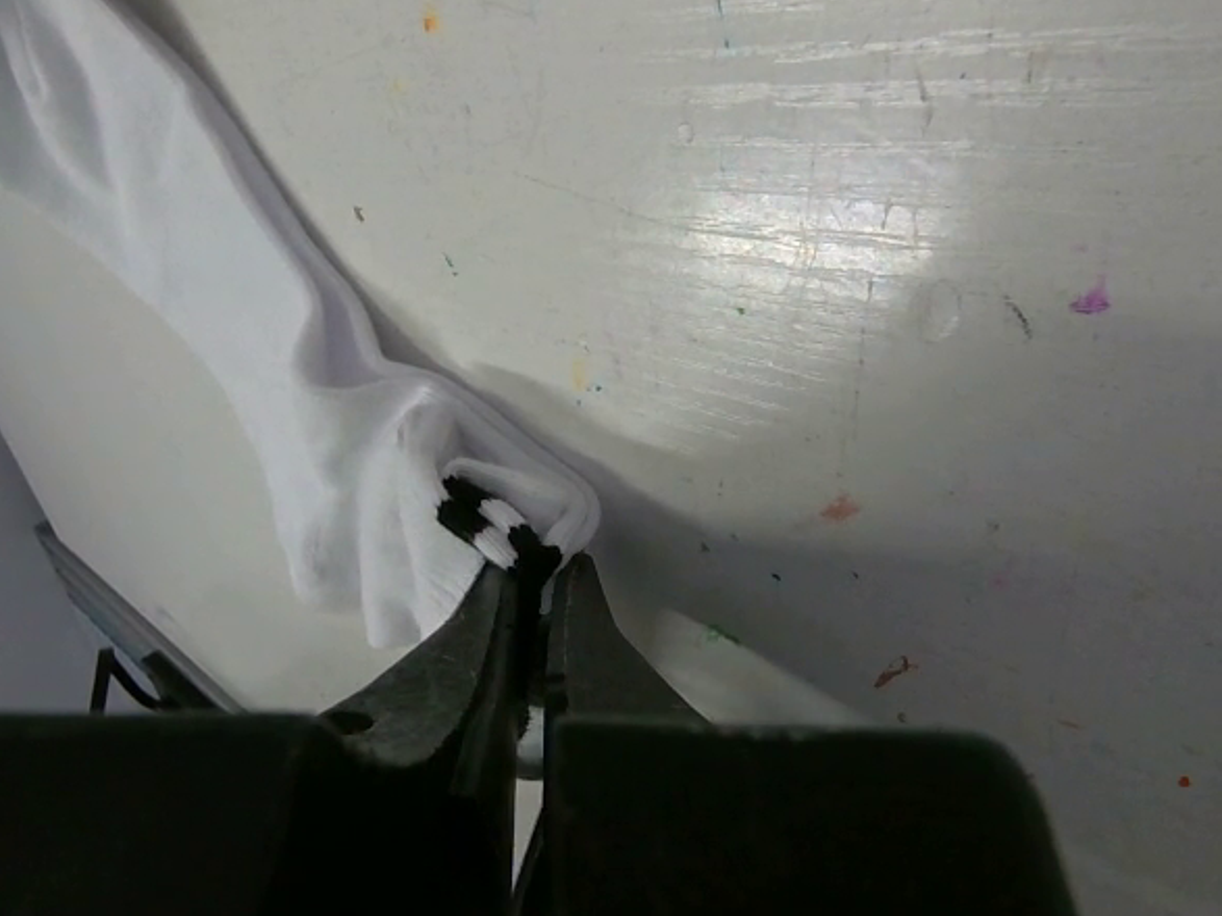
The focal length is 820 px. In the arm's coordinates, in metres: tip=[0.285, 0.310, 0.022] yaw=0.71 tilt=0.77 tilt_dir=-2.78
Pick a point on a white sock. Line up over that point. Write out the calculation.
White sock: at (44, 84)
Where the gripper would land: (582, 543)
Error right in the image: about -0.154 m
Error up in the image: about 0.065 m
Image right, in the arm's axes = (cos(yaw), sin(yaw)) = (cos(0.71), sin(0.71)) = (0.758, 0.652)
Image up, in the arm's axes = (-sin(yaw), cos(yaw)) = (-0.652, 0.758)
Move = error right * image right + error up * image up = -0.154 * (0.758, 0.652) + 0.065 * (-0.652, 0.758) = (-0.159, -0.051) m
Goal = tip + move = (0.285, 0.310) + (-0.159, -0.051) = (0.126, 0.259) m
Length of the move = sqrt((-0.159)^2 + (-0.051)^2) = 0.167 m
Lined up before moving (within 0.02 m)? 0.167 >= 0.02, so no
